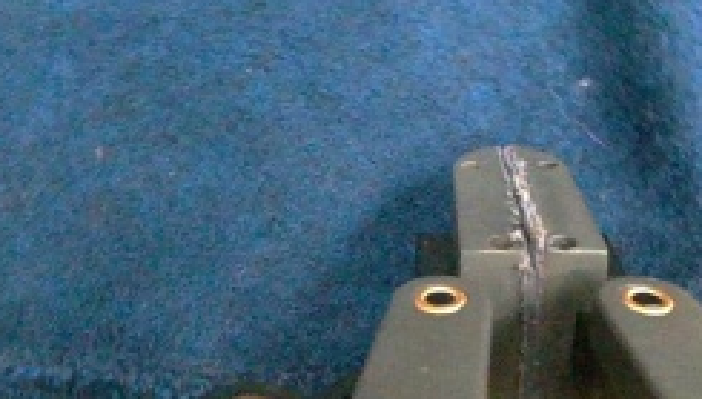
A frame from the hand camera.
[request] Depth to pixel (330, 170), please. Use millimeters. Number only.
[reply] 112
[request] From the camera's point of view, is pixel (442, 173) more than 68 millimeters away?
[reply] Yep.
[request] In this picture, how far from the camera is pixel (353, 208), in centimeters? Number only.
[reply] 11.1
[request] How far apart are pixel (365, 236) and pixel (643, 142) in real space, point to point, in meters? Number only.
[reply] 0.057
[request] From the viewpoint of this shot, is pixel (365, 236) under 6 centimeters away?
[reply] Nope.
